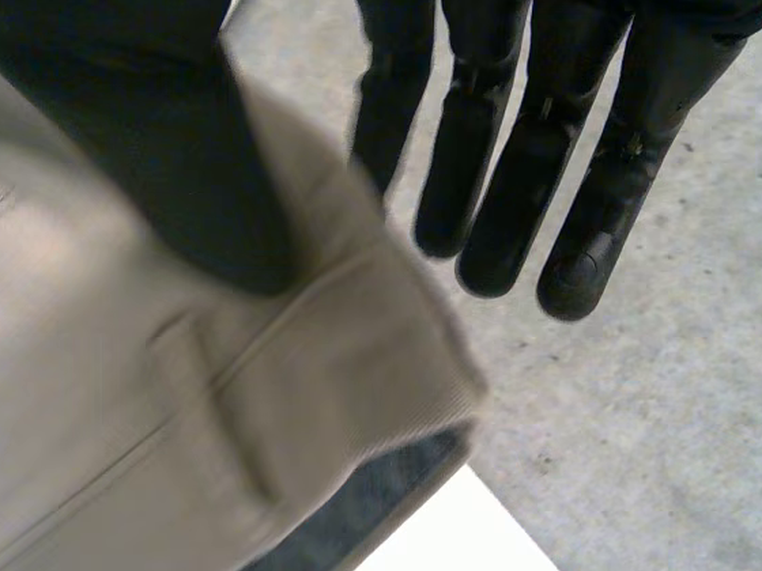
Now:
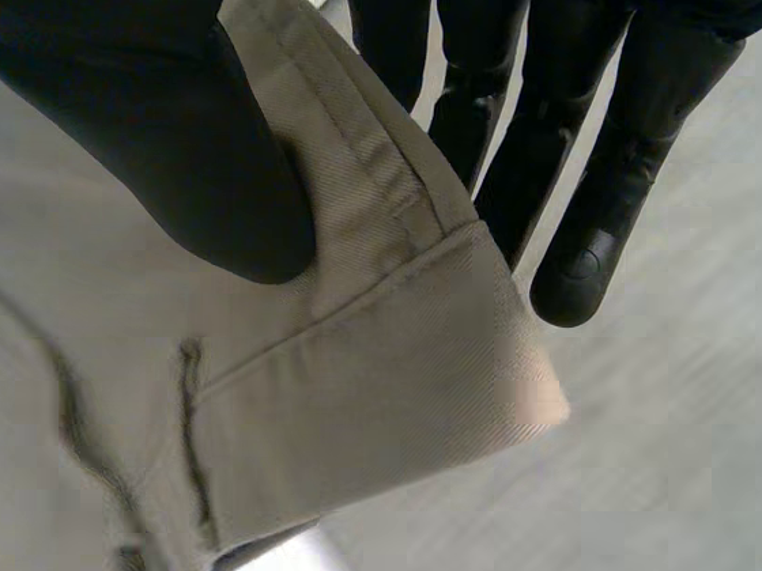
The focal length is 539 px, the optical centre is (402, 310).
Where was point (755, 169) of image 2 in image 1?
out of view
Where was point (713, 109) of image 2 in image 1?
out of view
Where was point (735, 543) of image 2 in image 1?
out of view
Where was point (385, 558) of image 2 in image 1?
[495, 453]
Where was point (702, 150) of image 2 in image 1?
out of view
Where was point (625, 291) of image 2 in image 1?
out of view
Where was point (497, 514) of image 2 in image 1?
[625, 398]
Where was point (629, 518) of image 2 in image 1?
out of view
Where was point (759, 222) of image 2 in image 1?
out of view
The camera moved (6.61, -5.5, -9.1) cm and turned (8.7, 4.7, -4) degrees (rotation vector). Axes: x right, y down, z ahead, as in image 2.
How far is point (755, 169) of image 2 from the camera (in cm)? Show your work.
Match in image 1: out of view, so can't triangulate
Depth by eye ≈ 63.1 cm
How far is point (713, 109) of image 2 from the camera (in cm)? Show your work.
Match in image 1: out of view, so can't triangulate
Depth by eye ≈ 65.8 cm
